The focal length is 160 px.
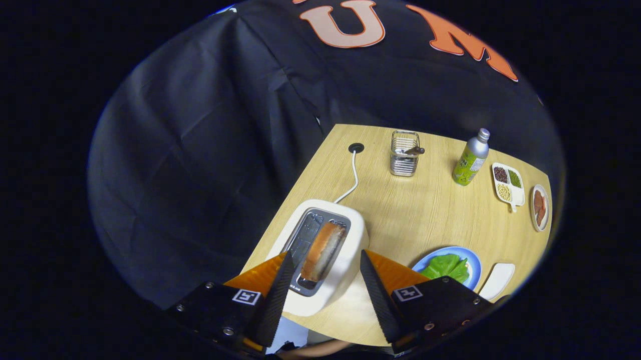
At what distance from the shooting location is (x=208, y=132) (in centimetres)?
50.9

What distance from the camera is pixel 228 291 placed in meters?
0.06

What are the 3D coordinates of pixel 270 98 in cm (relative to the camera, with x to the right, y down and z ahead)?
(-27.1, -49.8, 66.2)

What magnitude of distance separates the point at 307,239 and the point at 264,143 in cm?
69.8

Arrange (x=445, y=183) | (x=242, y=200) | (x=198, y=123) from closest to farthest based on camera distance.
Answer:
(x=445, y=183)
(x=198, y=123)
(x=242, y=200)

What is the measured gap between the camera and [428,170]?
41.8 cm

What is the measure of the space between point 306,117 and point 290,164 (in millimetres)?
320

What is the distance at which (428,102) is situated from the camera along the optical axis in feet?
1.47

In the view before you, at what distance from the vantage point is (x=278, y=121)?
75.6 cm

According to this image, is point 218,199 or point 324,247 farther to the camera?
point 218,199

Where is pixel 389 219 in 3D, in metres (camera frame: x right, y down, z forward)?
(0.160, 0.094, 0.379)

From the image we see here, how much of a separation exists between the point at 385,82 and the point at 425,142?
309 mm

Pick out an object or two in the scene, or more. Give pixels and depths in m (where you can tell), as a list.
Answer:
- white tray (498, 280)
- leafy greens (445, 266): 0.239 m
- white dish (509, 184)
- white cord (356, 176)
- metal wire basket (401, 155)
- small round plate (540, 207)

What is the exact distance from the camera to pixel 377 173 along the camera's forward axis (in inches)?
18.58

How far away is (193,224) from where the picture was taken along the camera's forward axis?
0.51 m

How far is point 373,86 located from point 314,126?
456mm

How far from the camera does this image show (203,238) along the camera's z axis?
54.5 centimetres

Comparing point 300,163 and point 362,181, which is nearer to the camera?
point 362,181
